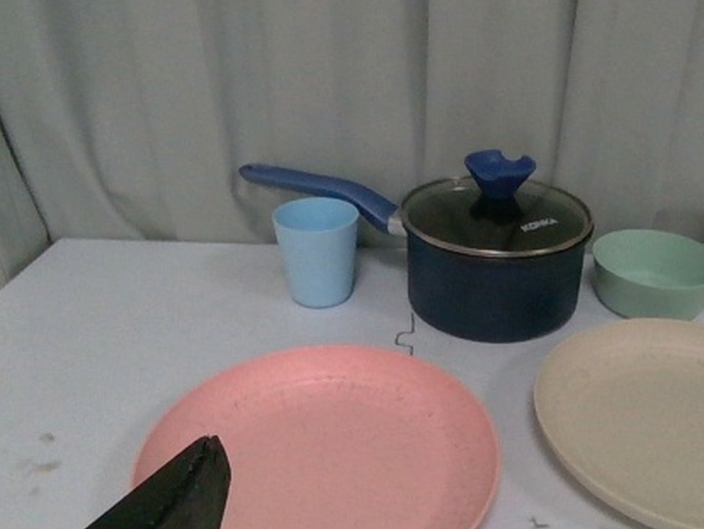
The straight-line distance between the point at x=703, y=17 and the pink plate at x=322, y=472 is 48.7 cm.
The pink plate at x=322, y=472 lies at roughly 44.3 cm from the camera.
Between the point at x=26, y=446 and the point at x=480, y=325, the one lying at greater depth is the point at x=480, y=325.
The camera sees the point at x=703, y=17 at a depth of 56.1 cm.
A string stretched from the point at x=398, y=392 to the point at x=592, y=312 would measure 22.3 cm.
